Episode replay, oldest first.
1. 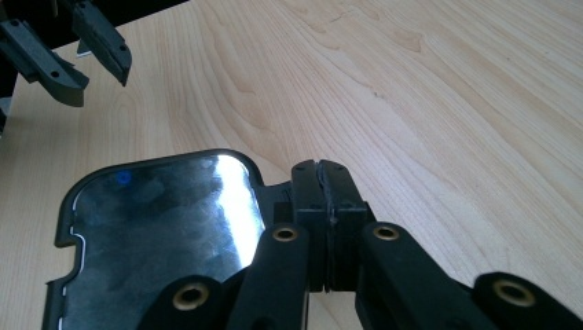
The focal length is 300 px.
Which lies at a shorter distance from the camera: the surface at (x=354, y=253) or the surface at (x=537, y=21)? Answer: the surface at (x=354, y=253)
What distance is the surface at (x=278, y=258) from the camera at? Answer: about 6 cm
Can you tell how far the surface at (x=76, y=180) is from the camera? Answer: about 26 cm
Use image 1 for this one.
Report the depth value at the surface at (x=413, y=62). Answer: about 27 cm
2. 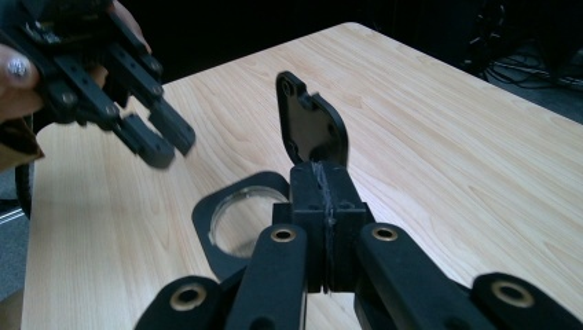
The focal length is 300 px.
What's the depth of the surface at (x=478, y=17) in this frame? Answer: about 143 cm
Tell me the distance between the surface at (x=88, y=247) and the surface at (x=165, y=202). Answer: about 8 cm
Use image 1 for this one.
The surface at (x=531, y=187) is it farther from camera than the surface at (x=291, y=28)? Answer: no
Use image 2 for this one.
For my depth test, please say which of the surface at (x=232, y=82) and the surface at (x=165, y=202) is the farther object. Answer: the surface at (x=232, y=82)
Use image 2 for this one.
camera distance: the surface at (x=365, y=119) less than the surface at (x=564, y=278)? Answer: no
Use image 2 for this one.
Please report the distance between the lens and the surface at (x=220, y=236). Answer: about 29 cm
